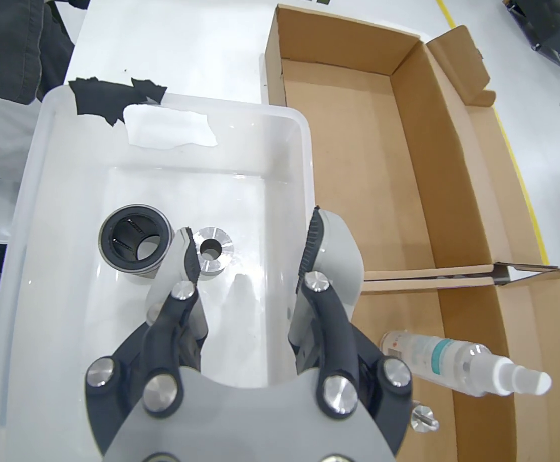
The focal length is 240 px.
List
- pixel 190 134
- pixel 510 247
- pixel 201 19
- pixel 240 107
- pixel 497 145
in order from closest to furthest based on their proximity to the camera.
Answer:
pixel 240 107
pixel 190 134
pixel 201 19
pixel 510 247
pixel 497 145

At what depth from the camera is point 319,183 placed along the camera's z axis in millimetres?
299

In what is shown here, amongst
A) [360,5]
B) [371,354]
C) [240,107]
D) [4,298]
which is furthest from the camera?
[360,5]

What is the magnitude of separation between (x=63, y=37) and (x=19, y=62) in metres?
0.132

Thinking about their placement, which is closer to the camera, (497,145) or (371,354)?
(371,354)

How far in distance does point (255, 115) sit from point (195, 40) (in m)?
0.229

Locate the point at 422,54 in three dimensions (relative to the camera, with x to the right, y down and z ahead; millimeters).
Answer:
(198, -245, 328)

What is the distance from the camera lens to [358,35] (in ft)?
1.032

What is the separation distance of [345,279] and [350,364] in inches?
1.45

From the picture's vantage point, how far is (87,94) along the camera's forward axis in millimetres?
158

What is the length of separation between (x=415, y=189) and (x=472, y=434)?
0.293m

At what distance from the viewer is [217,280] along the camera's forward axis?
0.243 meters

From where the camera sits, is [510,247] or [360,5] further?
[360,5]

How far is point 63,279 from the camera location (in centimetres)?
19.2

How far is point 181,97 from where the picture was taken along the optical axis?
0.173 metres

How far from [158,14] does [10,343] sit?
0.417 meters

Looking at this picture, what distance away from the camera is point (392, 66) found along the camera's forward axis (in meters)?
0.364

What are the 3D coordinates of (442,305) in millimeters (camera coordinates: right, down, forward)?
(197, 91, 298)

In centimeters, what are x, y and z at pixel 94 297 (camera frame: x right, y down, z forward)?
(-17.4, 6.2, 20.9)

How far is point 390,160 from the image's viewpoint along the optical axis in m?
0.338

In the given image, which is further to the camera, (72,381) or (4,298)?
(72,381)

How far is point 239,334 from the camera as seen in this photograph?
23.6 centimetres

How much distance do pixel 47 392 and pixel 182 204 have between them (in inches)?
7.78
